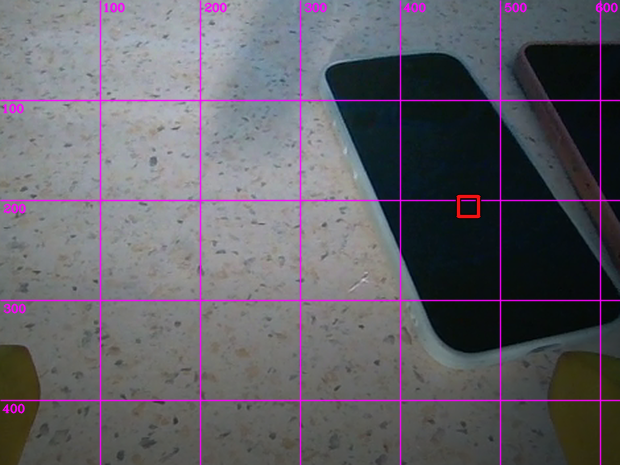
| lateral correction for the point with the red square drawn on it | Right. |
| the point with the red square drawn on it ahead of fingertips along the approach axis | 10.5 centimeters. |
